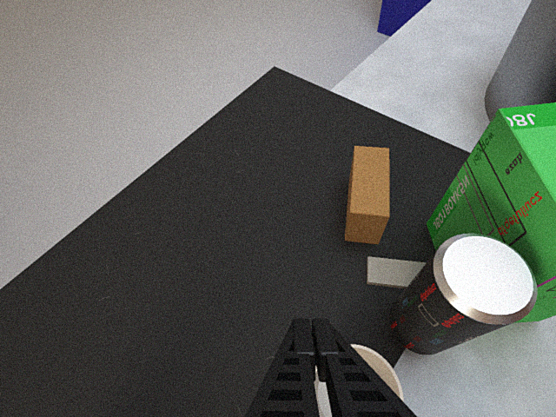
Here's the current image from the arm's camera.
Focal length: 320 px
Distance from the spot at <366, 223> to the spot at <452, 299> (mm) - 133 millimetres
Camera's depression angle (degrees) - 58 deg
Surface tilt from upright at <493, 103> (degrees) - 2 deg
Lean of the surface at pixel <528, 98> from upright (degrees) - 2 deg
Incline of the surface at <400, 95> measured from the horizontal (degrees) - 0 deg
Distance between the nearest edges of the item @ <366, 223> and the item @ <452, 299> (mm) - 57 millimetres
